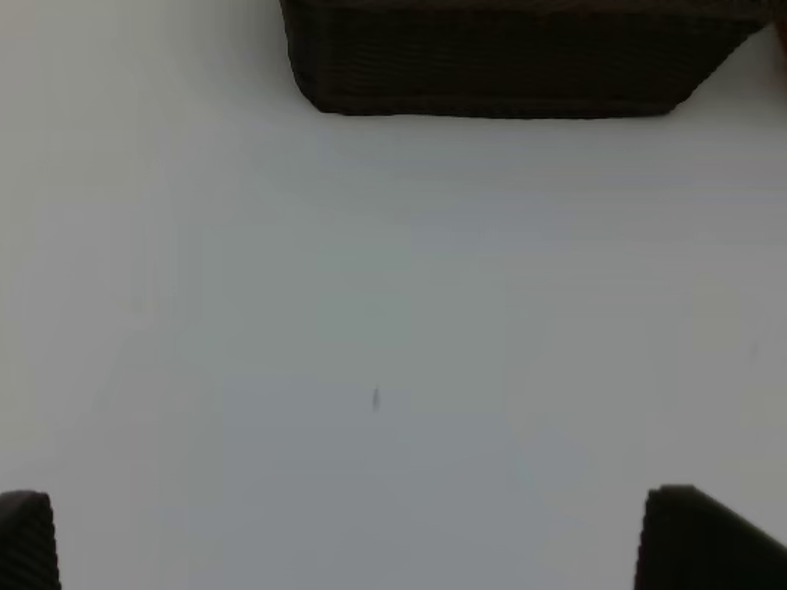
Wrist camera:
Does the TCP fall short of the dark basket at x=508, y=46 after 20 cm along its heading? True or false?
True
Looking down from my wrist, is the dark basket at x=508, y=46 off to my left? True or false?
False
